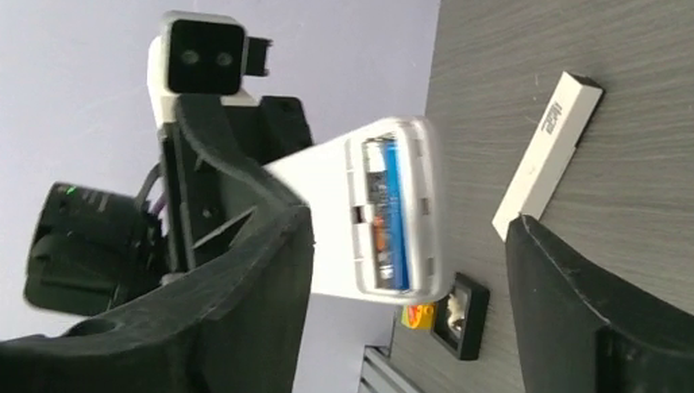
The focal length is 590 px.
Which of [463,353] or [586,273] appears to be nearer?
[586,273]

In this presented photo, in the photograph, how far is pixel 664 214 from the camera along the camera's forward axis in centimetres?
35.7

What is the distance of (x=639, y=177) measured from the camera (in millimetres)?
383

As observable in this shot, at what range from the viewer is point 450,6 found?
0.715 metres

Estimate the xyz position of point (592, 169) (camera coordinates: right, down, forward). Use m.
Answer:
(0.189, -0.020, 0.431)

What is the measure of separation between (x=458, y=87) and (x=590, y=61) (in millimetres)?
231

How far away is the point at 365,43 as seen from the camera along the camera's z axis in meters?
0.793

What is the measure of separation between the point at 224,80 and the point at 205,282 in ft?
0.820

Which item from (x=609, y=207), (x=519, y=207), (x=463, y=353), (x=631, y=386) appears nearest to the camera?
(x=631, y=386)

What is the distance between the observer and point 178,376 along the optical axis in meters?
0.072

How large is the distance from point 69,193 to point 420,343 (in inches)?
17.43

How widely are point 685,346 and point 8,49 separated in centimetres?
76.6

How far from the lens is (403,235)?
16.6 cm

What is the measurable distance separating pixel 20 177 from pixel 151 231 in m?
0.422

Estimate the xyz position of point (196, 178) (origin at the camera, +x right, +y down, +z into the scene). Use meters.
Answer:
(-0.069, -0.009, 0.285)

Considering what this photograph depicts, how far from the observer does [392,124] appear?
16.8cm

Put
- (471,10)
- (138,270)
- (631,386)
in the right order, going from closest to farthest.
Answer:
(631,386) < (138,270) < (471,10)

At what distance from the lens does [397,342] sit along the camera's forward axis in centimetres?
74.3

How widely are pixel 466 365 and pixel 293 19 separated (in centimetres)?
47.9

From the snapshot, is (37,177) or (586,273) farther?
(37,177)

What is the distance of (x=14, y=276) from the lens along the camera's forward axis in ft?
2.295

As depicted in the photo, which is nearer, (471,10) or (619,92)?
(619,92)

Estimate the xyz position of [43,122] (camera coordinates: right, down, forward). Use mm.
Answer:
(-338, -85, 698)
